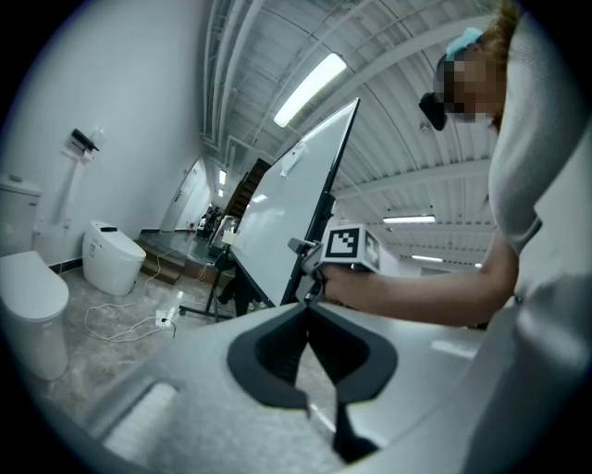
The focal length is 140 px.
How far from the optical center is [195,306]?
4.097ft

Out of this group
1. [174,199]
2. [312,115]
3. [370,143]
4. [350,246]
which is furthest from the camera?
[174,199]

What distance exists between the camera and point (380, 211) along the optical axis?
3.20m

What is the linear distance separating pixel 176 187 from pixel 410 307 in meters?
3.59

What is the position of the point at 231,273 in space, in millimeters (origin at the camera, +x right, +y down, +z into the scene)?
(-1233, 679, 2284)

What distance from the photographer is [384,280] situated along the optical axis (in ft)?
0.55

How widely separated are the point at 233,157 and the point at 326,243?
3.44 meters

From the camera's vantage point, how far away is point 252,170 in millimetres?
2952

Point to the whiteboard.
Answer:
[297, 194]

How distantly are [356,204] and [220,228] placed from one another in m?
3.35

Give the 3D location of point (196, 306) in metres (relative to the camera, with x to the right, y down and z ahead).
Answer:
(-1.182, 0.809, 1.260)

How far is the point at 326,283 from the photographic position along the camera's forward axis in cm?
22.1

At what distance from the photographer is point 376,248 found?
0.678 ft

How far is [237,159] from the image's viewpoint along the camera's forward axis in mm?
2967

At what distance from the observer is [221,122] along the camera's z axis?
165.5cm

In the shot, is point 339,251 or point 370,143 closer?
point 339,251

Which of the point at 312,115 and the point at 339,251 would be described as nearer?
the point at 339,251

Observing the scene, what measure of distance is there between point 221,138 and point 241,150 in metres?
0.58
